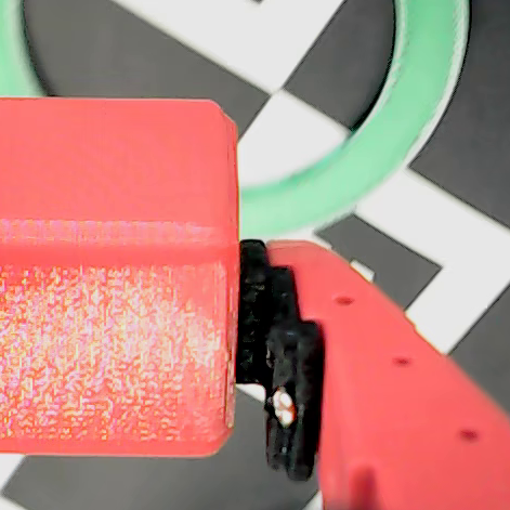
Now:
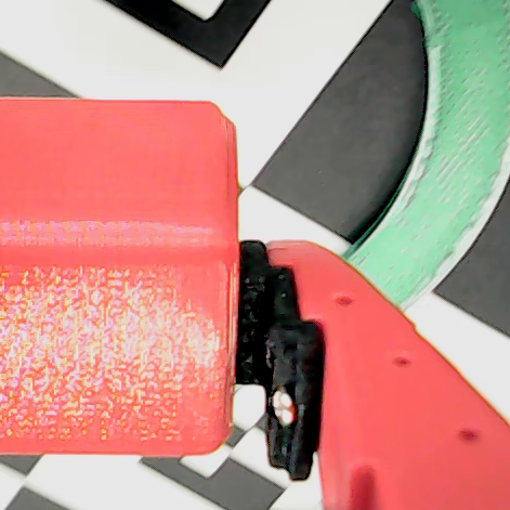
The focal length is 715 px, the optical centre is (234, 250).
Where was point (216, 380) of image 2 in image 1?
moved
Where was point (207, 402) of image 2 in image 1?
moved
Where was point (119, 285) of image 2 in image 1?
moved
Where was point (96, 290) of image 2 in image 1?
moved
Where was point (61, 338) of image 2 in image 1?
moved
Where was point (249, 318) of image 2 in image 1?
moved
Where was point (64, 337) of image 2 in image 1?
moved
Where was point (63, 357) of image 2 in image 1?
moved
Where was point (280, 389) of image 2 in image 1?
on the gripper
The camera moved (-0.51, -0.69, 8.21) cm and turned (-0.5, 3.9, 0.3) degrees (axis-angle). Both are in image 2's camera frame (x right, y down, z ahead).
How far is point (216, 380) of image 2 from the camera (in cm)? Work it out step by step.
In image 1: it moved, so can't triangulate
Estimated depth ≈ 11.0 cm
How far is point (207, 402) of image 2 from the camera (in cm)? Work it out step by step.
In image 1: it moved, so can't triangulate
Estimated depth ≈ 11.1 cm
